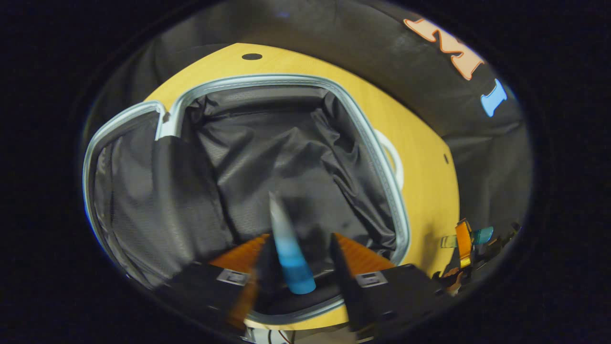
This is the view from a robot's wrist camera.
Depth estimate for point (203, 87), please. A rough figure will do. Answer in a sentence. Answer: From the lens, point (203, 87) is about 12 centimetres away.
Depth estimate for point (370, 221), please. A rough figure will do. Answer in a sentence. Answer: From the lens, point (370, 221) is about 19 centimetres away.
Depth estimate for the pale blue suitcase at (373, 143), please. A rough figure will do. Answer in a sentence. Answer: From the lens, the pale blue suitcase at (373, 143) is about 18 centimetres away.
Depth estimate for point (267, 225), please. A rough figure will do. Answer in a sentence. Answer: From the lens, point (267, 225) is about 17 centimetres away.
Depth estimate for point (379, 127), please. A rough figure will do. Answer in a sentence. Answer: From the lens, point (379, 127) is about 33 centimetres away.
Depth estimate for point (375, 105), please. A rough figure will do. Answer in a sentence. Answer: From the lens, point (375, 105) is about 36 centimetres away.
